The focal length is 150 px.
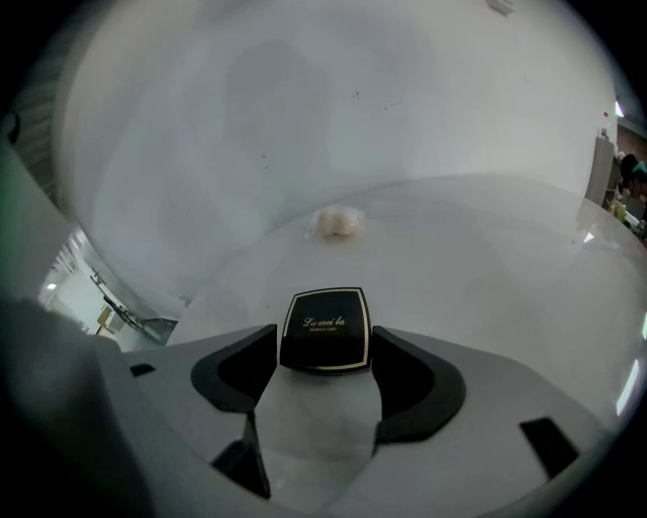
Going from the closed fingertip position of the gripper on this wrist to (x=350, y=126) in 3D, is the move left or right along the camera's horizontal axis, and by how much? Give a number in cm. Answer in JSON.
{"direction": "right", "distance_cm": 6.4}

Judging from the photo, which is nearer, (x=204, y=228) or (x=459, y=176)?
(x=459, y=176)

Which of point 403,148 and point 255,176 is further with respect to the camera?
point 255,176

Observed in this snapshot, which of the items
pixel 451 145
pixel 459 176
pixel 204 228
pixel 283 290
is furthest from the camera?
pixel 204 228

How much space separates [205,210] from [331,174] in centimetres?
41.3

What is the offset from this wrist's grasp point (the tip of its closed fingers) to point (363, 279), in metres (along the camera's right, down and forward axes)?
(0.054, -0.023, 0.075)

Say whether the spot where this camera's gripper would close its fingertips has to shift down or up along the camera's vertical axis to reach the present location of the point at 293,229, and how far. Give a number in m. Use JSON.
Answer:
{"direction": "up", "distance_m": 0.108}

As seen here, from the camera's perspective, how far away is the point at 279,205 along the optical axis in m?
0.408

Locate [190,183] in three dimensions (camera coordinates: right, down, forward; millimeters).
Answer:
(-412, -221, 359)

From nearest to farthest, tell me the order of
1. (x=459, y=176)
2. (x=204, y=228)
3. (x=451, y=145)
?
(x=451, y=145)
(x=459, y=176)
(x=204, y=228)

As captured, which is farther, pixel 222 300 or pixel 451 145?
pixel 451 145

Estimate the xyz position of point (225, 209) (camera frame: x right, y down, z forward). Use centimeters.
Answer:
(-30.3, -14.0, 41.8)

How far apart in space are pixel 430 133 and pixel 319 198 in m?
0.321

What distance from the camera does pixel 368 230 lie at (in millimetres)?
257

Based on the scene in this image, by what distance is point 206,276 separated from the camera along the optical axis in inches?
25.06

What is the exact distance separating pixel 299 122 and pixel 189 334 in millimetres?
444

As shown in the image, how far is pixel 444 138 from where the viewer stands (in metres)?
0.257

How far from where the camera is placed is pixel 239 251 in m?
0.519

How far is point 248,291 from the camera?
0.210 meters

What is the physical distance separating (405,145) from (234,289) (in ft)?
1.506

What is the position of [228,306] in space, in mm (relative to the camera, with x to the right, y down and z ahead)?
(-137, 74, 195)

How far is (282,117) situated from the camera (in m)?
0.265

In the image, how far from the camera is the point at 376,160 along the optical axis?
320 mm

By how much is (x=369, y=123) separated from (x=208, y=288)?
0.463 meters

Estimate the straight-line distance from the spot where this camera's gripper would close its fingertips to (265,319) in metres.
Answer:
0.091

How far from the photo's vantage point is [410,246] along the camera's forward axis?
8.11 inches

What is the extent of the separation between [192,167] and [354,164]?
1.493ft
